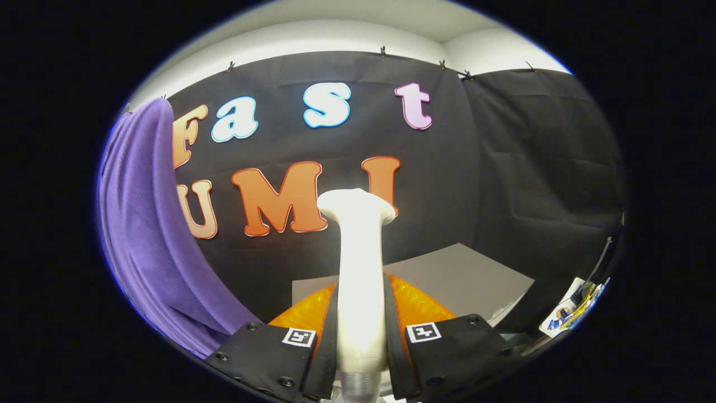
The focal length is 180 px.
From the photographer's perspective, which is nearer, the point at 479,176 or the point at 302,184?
the point at 302,184

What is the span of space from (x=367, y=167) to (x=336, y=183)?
5.50 inches

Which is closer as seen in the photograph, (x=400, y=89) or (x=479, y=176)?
(x=400, y=89)

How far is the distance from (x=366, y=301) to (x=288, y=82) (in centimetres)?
86.6

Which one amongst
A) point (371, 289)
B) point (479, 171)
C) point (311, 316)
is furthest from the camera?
point (479, 171)

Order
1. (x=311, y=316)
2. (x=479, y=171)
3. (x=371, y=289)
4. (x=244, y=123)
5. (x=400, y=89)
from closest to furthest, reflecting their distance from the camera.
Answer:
(x=311, y=316) → (x=371, y=289) → (x=244, y=123) → (x=400, y=89) → (x=479, y=171)

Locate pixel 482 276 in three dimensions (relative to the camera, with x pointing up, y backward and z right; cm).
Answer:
(-20.3, -37.1, 31.0)

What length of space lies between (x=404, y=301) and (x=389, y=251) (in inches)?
28.82

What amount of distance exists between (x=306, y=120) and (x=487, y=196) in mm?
980

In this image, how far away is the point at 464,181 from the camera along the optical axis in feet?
2.66

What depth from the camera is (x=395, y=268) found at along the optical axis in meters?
0.46

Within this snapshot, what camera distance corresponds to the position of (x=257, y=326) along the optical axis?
0.06 metres

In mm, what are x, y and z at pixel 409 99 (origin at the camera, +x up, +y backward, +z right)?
(558, -659, 205)

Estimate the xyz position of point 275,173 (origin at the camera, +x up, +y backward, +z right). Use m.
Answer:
(0.154, -0.624, -0.331)

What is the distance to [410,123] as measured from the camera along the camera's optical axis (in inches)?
27.09

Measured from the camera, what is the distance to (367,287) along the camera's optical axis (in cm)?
11.0

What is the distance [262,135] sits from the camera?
575 mm

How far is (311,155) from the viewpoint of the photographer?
0.64 metres

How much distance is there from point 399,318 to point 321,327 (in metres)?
0.04

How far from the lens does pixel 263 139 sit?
1.902 ft

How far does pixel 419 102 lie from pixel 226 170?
0.90 meters

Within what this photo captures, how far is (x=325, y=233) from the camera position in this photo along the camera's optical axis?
72.3 centimetres

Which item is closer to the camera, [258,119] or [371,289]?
[371,289]
